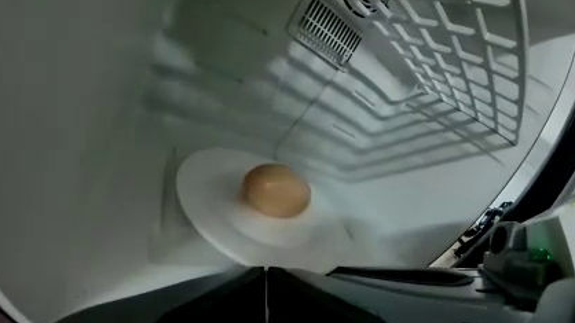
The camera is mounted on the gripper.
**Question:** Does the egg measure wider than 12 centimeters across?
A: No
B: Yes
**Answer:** A

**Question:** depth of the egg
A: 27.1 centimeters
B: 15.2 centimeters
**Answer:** B

